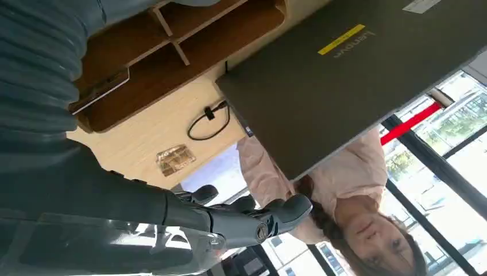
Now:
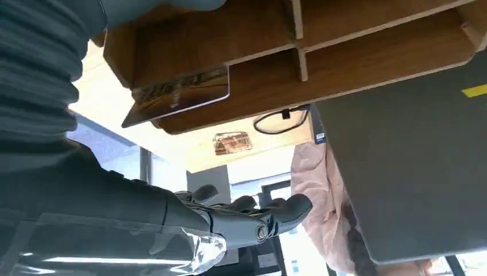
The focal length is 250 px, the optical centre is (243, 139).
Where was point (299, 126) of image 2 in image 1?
[227, 124]
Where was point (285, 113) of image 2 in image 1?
[209, 114]
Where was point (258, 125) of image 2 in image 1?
[191, 133]
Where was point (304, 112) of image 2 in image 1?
[225, 109]
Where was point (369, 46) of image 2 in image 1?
[225, 31]
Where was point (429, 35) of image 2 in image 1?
[259, 15]
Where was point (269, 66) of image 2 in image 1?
[163, 64]
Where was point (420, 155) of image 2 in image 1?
[302, 101]
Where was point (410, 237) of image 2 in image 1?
[307, 154]
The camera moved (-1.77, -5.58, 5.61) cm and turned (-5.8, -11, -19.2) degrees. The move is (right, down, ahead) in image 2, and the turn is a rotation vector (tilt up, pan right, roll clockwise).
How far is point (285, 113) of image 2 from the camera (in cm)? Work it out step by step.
Same point in image 1: (209, 114)
Lens distortion: small
Without the rotation = (209, 114) rotated by (5.8, 11, 19.2) degrees = (271, 87)
Shift in y = 87 - 113 = -26 px
Pixels from centre = 87 - 139 = -52 px
Depth = (focal length * move down - pixels from centre * move ahead) / shift = (250 * (-5.58) - (-52) * 5.61) / (-26) = (-1395 - (-291.72)) / (-26) = -1103.28 / (-26) = 42.4 cm
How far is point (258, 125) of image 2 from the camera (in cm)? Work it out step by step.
Same point in image 1: (191, 133)
Lens distortion: small
Without the rotation = (191, 133) rotated by (5.8, 11, 19.2) degrees = (248, 100)
Shift in y = 100 - 125 = -25 px
Pixels from centre = 100 - 139 = -39 px
Depth = (focal length * move down - pixels from centre * move ahead) / shift = (250 * (-5.58) - (-39) * 5.61) / (-25) = (-1395 - (-218.79)) / (-25) = -1176.21 / (-25) = 47.0 cm
